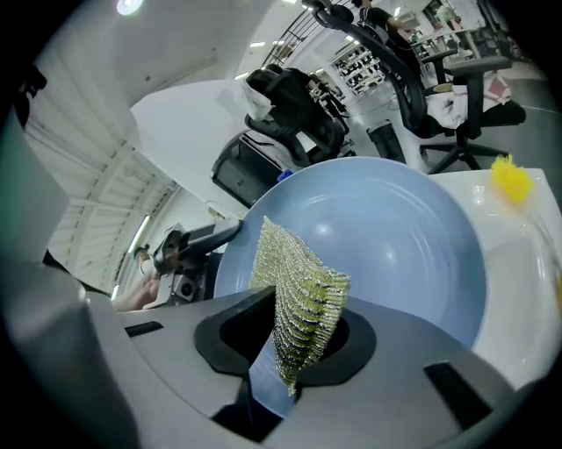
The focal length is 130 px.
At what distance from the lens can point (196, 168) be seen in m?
1.365

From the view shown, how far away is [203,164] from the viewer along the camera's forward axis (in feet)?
4.640

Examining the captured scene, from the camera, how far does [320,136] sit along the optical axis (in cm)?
88.2

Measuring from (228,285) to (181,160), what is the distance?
6.060ft

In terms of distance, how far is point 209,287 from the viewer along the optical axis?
0.168 metres

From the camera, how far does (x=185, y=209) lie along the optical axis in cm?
347.8

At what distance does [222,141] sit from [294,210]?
79.14 inches

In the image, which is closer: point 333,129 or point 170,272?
point 170,272

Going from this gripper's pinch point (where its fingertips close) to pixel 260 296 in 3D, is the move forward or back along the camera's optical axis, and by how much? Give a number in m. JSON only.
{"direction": "back", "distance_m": 0.025}

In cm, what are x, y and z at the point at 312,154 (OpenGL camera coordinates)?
(19.5, 54.7, -97.0)

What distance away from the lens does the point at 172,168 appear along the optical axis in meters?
1.206

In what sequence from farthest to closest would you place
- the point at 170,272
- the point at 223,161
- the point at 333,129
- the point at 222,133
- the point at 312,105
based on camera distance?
the point at 222,133, the point at 223,161, the point at 333,129, the point at 312,105, the point at 170,272

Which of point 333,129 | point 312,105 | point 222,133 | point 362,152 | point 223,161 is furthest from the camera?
point 222,133

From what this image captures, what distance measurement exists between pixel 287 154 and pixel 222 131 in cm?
106.0

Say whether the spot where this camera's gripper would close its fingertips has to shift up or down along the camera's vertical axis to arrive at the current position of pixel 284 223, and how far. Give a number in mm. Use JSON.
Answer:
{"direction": "up", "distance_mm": 54}

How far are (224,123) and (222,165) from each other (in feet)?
3.410

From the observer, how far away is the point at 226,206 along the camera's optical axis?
1.546m

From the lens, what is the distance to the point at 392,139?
0.155 metres

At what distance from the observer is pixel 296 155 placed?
42.88 inches

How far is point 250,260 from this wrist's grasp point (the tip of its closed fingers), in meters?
0.078

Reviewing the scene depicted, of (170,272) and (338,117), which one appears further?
(338,117)

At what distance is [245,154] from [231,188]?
456 millimetres

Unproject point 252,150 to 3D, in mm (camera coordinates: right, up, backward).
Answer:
(-356, 749, -1226)

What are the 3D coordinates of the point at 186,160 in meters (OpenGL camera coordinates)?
(-1.234, 0.783, -1.301)

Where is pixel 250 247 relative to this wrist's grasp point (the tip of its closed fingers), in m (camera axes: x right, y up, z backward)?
(-0.043, 0.021, -0.067)

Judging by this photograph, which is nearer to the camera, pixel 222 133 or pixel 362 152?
pixel 362 152

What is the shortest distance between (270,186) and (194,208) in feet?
11.544
